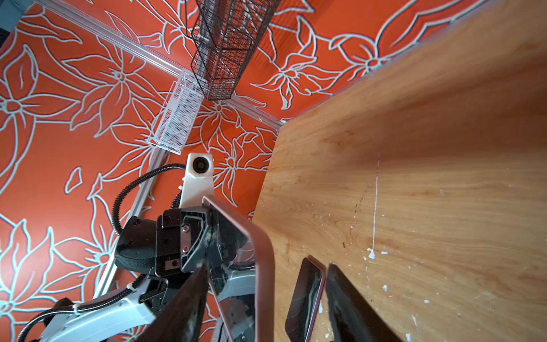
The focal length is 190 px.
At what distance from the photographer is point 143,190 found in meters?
0.690

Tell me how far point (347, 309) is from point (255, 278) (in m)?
0.040

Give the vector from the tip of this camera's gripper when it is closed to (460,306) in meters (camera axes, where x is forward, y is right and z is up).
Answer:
(0.105, 0.203, -0.087)

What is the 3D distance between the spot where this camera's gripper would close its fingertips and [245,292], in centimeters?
1.7

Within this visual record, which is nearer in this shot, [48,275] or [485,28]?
[485,28]

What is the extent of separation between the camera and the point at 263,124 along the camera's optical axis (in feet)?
3.000

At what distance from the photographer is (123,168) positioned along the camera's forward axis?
0.689 meters

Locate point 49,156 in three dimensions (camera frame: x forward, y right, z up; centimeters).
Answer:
(61.5, -70.1, 2.7)

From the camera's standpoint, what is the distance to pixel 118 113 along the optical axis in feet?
2.279

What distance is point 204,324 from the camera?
2.491 ft

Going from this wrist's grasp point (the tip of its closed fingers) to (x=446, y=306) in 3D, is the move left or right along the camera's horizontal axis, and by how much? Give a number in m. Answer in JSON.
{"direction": "right", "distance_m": 0.197}

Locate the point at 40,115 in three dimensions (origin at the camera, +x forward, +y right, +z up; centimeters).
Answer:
(61.3, -72.8, 15.1)

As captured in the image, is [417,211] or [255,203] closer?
[417,211]

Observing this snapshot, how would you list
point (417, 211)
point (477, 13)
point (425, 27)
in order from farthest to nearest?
1. point (425, 27)
2. point (477, 13)
3. point (417, 211)

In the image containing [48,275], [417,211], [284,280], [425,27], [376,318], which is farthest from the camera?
[48,275]

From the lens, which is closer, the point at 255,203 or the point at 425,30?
the point at 425,30

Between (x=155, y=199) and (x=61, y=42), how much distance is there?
583 millimetres

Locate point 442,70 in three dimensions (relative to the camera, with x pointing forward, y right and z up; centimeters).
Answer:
(30.3, 27.8, 14.1)

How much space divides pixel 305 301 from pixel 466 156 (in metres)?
0.346

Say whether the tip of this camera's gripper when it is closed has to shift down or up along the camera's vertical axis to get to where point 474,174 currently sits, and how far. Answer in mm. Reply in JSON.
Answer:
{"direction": "up", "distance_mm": 41}

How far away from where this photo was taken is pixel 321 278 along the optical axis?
0.363 meters

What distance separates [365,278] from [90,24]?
105.9 cm

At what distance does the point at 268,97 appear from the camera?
75.9 centimetres

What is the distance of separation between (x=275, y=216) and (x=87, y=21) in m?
0.902

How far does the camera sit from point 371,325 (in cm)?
6.0

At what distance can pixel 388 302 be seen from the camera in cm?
25.9

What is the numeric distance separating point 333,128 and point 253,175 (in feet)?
1.496
